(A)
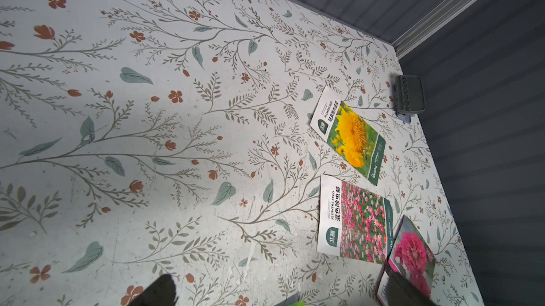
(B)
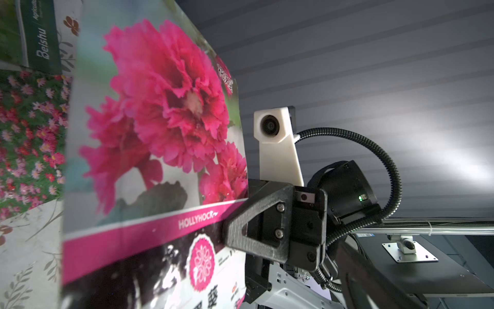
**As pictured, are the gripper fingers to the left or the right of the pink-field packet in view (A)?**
left

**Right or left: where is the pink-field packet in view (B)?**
left

